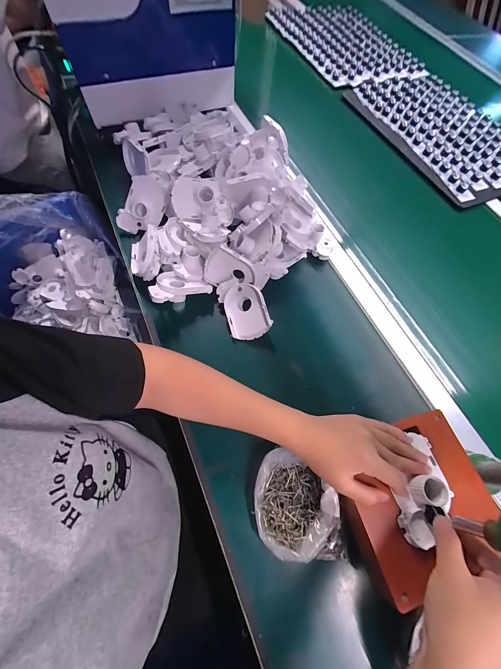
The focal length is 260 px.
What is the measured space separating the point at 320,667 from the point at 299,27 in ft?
4.46

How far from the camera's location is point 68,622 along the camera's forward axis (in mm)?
193

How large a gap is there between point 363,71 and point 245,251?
74.3 centimetres

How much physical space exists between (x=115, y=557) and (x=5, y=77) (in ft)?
3.33

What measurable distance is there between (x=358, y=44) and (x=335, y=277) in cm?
84.3

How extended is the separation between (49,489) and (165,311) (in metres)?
0.28

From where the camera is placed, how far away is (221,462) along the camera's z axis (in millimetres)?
343

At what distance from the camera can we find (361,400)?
0.40 meters

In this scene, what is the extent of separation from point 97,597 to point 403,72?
1.24 meters

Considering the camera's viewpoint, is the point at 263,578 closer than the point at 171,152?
Yes

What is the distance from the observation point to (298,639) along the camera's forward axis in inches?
11.42

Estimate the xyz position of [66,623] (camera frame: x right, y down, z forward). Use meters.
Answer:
(-0.133, 0.209, 0.192)

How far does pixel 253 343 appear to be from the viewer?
0.41 m

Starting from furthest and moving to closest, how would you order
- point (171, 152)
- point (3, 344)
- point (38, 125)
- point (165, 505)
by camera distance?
point (38, 125), point (171, 152), point (165, 505), point (3, 344)

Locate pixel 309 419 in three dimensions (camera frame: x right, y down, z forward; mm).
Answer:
(70, 99, 309)

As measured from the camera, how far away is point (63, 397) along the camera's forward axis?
0.758 feet

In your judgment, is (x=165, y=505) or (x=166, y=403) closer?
(x=166, y=403)

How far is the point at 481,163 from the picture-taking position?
0.62 meters

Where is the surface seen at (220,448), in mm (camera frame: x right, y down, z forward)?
(-39, 150, 346)

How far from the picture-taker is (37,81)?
37.04 inches

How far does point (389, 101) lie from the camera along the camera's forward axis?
0.69 m

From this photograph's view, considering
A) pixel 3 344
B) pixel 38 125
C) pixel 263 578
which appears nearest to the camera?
pixel 3 344
